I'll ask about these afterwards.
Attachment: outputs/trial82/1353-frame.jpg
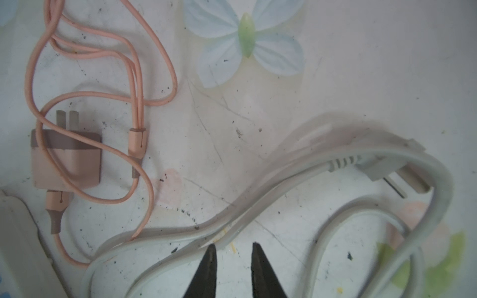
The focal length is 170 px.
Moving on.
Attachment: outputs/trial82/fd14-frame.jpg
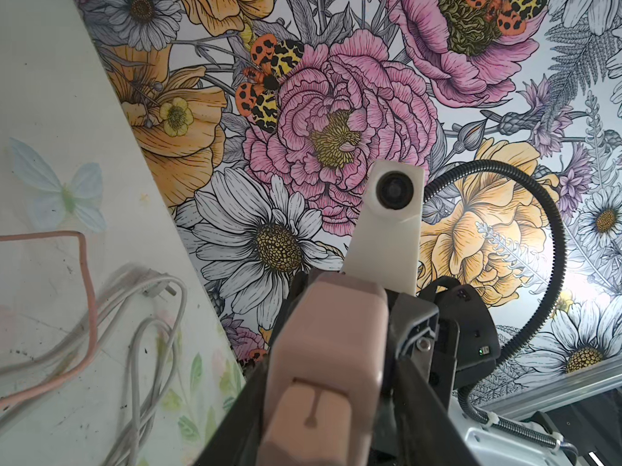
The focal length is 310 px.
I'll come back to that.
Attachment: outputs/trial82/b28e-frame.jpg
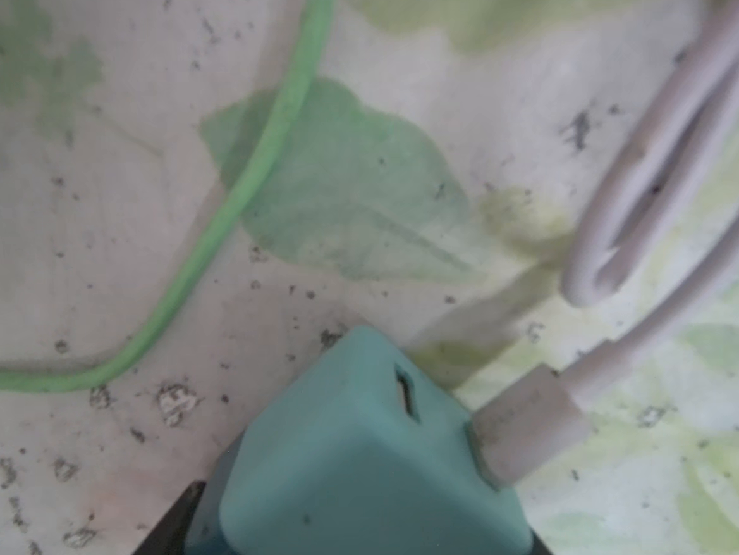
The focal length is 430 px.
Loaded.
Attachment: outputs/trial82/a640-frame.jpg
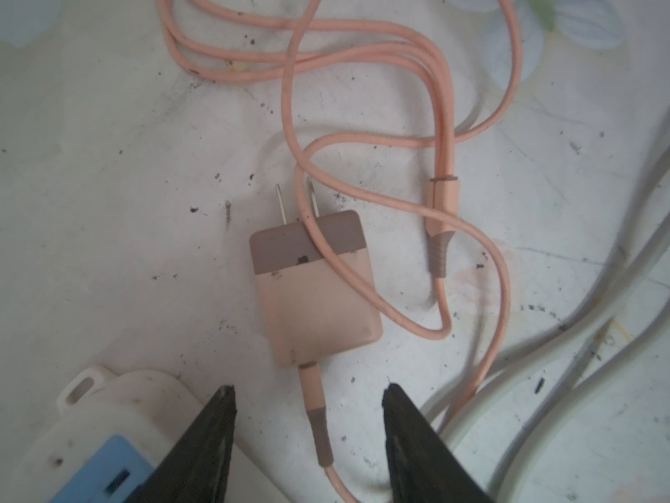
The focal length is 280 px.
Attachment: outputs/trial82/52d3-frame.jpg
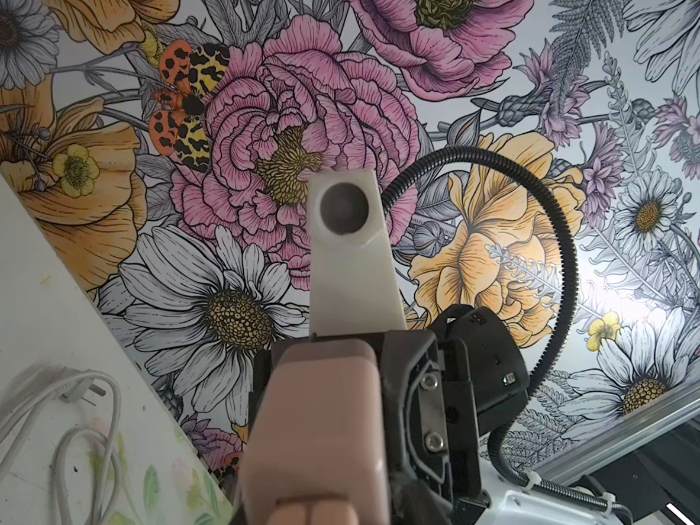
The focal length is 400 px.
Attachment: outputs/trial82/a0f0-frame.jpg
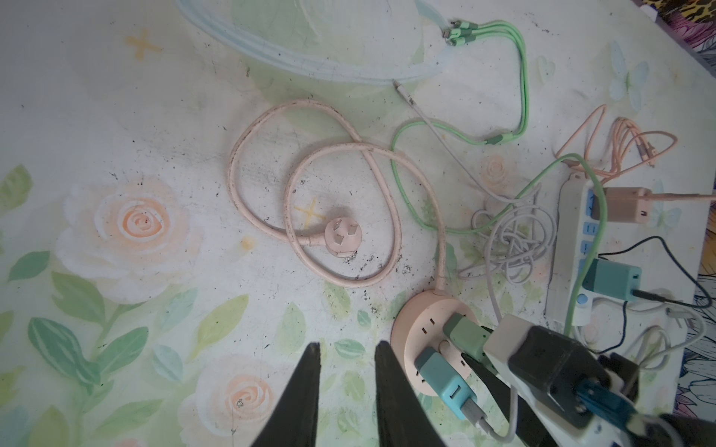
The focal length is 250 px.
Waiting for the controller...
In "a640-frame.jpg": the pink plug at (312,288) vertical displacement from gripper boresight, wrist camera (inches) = 1.2 up
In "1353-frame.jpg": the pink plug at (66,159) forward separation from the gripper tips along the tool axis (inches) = 2.2
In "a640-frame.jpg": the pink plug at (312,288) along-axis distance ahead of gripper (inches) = 0.8
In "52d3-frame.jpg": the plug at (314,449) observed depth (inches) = 2.8
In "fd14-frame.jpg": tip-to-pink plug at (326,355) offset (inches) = 0.1 left, 0.8 up, 0.3 back
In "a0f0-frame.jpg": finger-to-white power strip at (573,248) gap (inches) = 15.5
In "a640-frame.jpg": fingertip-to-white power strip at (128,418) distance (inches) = 2.2
